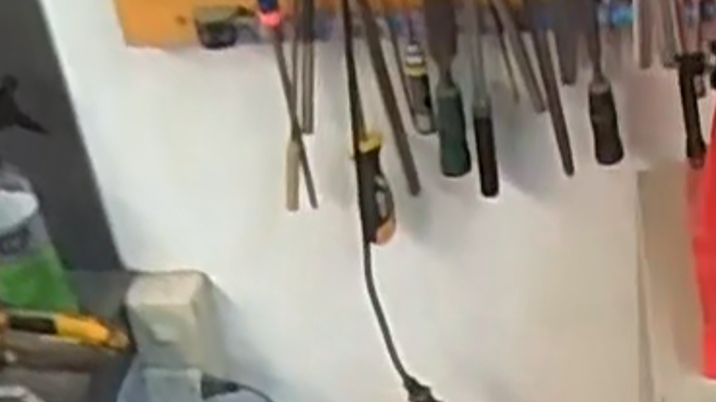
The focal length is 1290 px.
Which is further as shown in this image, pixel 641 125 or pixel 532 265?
pixel 532 265

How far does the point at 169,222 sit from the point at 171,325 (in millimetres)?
122

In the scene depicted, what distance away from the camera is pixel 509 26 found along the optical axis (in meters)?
1.060

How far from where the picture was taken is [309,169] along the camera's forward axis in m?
1.194

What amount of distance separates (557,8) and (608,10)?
1.82 inches

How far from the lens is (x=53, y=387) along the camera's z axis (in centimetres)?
122.5

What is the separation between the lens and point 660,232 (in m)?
1.174

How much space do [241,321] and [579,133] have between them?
418mm

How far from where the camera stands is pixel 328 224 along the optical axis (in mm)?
1229

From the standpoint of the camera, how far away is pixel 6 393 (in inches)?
45.49

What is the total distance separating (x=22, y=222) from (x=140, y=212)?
109 millimetres

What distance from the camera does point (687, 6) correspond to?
3.569 feet

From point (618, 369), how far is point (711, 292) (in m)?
0.456

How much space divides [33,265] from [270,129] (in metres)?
0.267

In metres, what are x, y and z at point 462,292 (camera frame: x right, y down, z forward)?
(0.107, 0.093, 1.310)

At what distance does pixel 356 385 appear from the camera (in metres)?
1.390

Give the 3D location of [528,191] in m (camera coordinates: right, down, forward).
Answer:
(0.158, -0.009, 1.194)

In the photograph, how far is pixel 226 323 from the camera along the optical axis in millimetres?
1349

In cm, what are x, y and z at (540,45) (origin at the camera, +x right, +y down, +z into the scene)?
(15.2, -12.9, 107.5)
